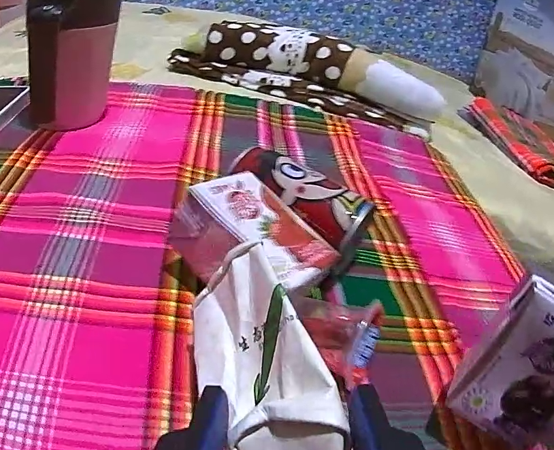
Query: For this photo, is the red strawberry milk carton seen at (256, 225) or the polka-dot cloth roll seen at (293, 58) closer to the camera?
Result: the red strawberry milk carton
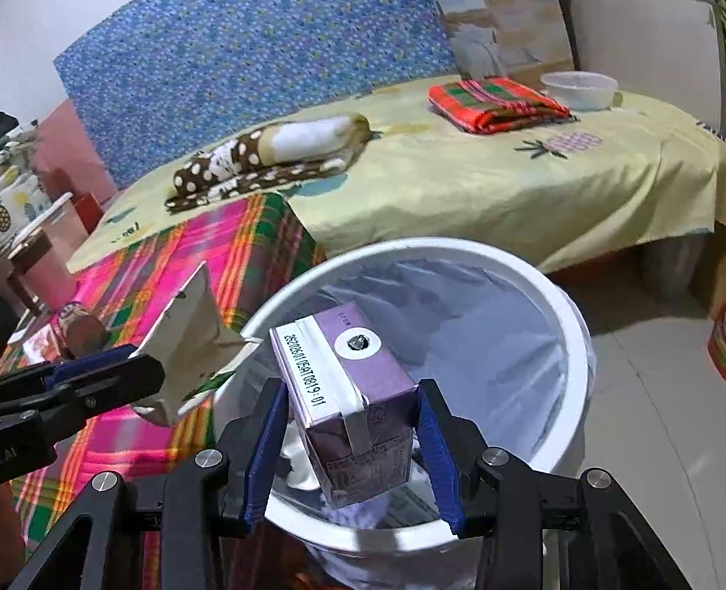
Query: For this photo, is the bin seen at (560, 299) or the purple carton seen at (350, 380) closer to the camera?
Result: the purple carton
